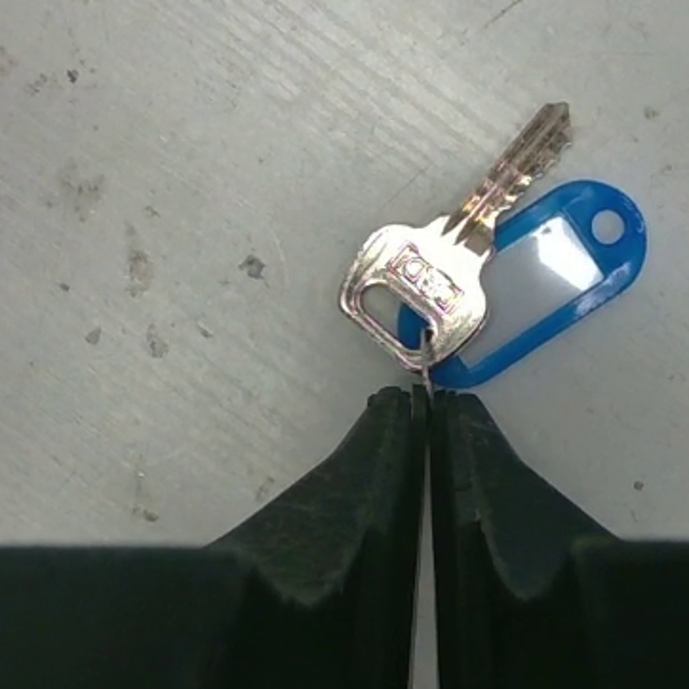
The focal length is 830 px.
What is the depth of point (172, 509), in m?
0.15
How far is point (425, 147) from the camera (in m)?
0.15
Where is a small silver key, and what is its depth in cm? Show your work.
Location: (417, 259)
Edges: (371, 336), (570, 137)
Span in the image = √((570 − 371)² + (336 − 137)²) = 281 px
Real span ≈ 5.0 cm
Distance from the camera = focal length × real span / span in the image = 830 × 5.0 / 281 = 14.8 cm
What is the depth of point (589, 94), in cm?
14.7
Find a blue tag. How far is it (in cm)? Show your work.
Location: (564, 263)
Edges: (495, 235), (559, 332)
Span in the image = √((559 − 495)² + (332 − 235)²) = 116 px
Real span ≈ 2.1 cm
Distance from the camera = focal length × real span / span in the image = 830 × 2.1 / 116 = 15.0 cm
